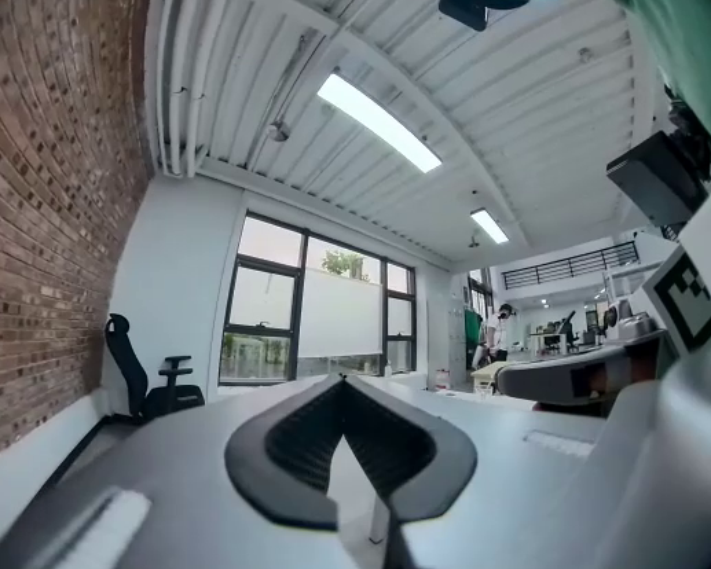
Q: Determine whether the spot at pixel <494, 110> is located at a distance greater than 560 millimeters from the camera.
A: yes
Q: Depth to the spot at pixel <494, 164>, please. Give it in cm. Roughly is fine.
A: That's 187 centimeters.
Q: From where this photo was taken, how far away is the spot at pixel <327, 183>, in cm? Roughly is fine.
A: It's about 238 centimeters away.
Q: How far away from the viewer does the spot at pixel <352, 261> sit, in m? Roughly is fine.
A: Depth: 3.48 meters.
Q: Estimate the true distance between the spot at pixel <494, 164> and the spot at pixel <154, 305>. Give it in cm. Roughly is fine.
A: It comes to 376 centimeters.
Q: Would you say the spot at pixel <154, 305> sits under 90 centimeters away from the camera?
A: no
